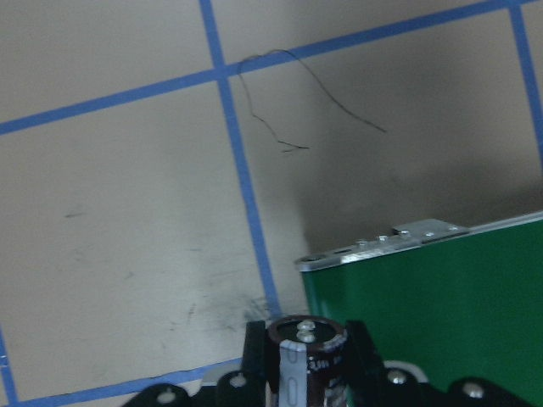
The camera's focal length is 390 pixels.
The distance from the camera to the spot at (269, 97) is 32.9 centimeters.
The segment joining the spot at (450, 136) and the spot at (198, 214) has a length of 22.1 centimeters.
